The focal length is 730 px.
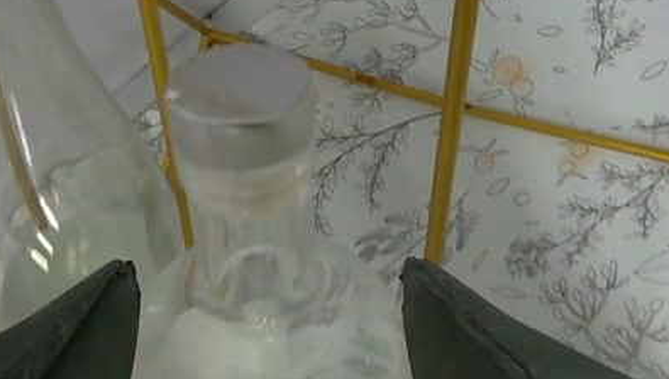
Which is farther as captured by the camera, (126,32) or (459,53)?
(126,32)

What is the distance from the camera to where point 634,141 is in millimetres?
318

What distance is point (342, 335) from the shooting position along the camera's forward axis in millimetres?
203

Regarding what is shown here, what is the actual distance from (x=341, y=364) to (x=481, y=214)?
0.152 meters

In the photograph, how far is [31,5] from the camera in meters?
0.199

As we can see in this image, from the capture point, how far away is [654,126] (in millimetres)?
316

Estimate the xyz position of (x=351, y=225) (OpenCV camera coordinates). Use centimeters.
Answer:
(0.7, 1.7, 35.4)

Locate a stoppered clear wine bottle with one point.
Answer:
(270, 332)

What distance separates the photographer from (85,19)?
0.328m

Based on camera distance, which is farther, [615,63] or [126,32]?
[126,32]

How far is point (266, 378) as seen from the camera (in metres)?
0.196

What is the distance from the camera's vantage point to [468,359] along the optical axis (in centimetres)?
10.2

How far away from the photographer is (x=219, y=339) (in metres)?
0.194

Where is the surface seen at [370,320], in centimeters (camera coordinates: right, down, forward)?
(0.9, 3.7, 20.9)

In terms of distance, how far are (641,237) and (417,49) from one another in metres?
0.127

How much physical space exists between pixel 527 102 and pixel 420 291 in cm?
21.7

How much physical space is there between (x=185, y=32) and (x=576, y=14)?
7.55 inches

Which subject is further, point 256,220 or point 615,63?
point 615,63
